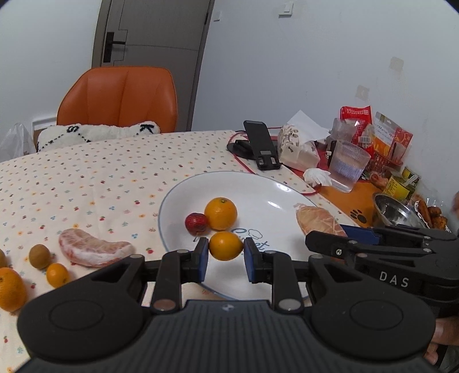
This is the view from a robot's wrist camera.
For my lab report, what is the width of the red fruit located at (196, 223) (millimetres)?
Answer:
approximately 26 millimetres
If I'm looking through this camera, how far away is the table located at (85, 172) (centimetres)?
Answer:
approximately 30.8 centimetres
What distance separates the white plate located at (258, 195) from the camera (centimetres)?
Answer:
approximately 31.0 centimetres
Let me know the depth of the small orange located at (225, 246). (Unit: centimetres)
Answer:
approximately 14.9 centimetres
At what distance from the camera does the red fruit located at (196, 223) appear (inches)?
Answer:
approximately 9.0 inches
